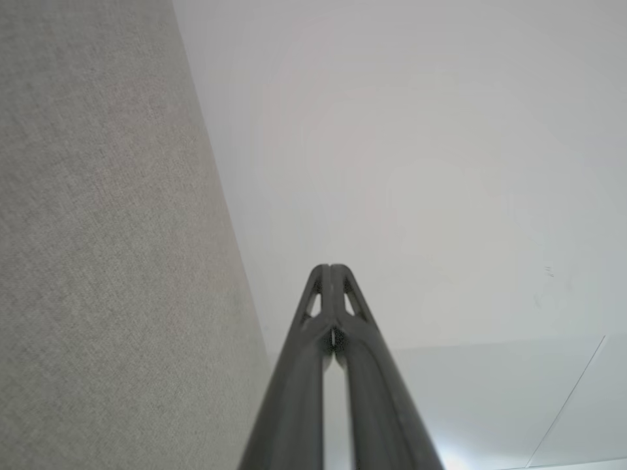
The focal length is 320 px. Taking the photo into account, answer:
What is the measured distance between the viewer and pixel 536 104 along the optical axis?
0.46 m

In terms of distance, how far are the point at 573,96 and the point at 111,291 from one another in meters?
0.62

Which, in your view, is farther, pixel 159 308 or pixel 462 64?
pixel 462 64

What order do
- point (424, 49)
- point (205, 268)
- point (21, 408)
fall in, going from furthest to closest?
point (424, 49)
point (205, 268)
point (21, 408)

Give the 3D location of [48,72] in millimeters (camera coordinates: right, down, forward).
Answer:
(-141, -87, 170)

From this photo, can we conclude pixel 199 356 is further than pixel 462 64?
No

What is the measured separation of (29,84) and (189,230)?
0.548 ft

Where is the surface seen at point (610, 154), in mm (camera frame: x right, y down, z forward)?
(483, -131, 477)

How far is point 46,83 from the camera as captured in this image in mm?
170

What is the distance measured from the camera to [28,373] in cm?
15.5

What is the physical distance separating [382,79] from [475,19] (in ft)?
0.49

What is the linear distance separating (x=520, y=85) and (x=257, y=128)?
418 millimetres

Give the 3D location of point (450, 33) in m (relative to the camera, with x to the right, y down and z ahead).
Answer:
(0.198, -0.292, 0.439)

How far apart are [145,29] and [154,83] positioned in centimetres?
4.3

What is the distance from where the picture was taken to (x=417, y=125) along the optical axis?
50.8 cm

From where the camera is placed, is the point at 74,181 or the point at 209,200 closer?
the point at 74,181

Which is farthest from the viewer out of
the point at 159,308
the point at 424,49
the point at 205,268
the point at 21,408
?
the point at 424,49

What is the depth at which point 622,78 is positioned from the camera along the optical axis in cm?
42.0

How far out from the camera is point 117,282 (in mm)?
212

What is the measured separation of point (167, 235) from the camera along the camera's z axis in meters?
0.27

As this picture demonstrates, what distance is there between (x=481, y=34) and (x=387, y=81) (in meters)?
0.14

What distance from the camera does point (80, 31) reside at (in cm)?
19.3

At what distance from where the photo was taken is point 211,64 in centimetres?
49.6
